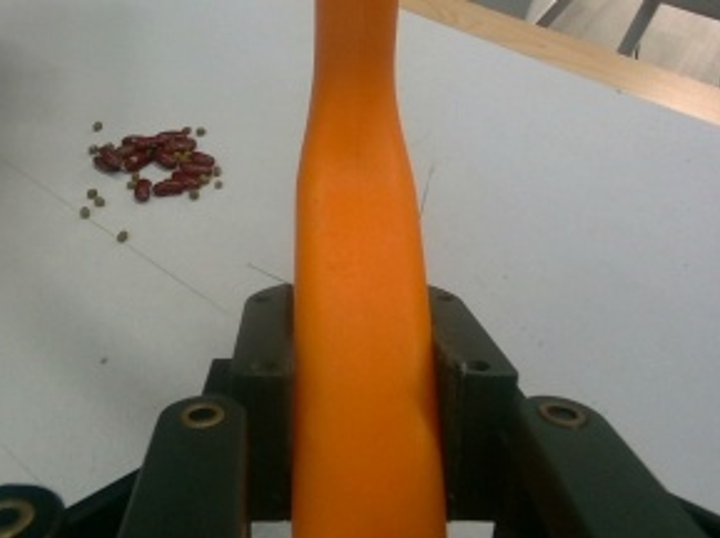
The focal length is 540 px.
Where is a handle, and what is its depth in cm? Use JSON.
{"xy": [360, 250], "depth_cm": 9.5}
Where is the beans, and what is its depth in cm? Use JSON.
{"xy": [153, 158], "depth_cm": 28.3}
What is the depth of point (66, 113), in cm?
30.7
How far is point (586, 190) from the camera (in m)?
0.29
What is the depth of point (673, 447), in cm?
20.1
